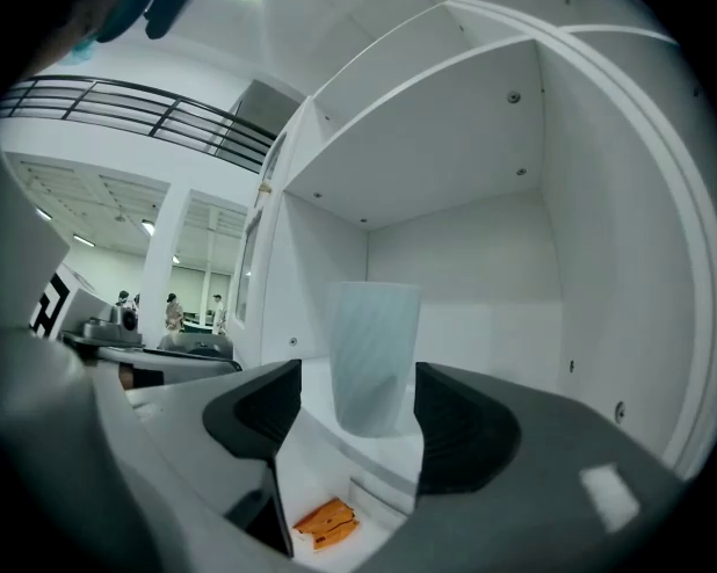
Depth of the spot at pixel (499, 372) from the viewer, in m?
About 0.21 m from the camera.
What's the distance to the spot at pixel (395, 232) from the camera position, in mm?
382 mm or so.
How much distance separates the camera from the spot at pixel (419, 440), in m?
About 0.11 m.
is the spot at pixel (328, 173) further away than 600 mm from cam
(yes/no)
No
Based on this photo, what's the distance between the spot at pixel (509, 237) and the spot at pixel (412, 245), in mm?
I'd say 182 mm.
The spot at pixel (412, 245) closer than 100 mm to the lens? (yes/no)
No
